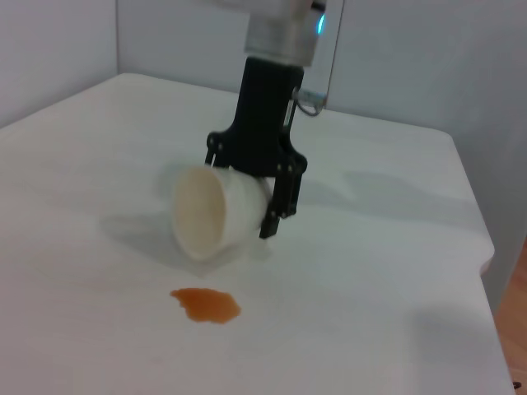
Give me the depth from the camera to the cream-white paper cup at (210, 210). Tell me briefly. Depth: 16.4 in.
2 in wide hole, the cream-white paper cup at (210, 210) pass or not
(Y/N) N
